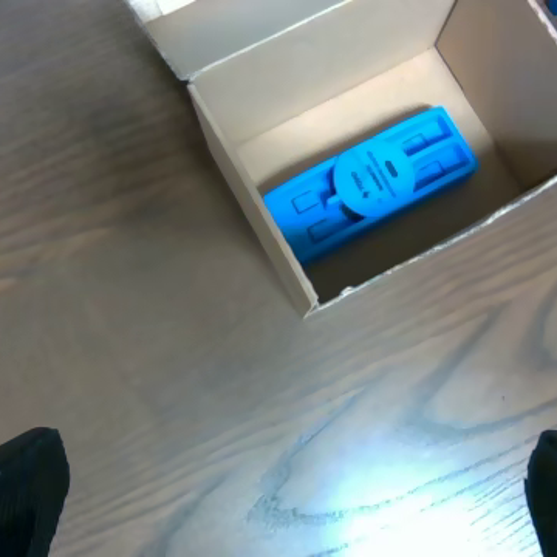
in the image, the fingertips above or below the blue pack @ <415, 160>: below
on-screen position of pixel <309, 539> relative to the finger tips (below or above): below
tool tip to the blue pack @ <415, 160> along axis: 27.0 centimeters
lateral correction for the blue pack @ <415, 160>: right
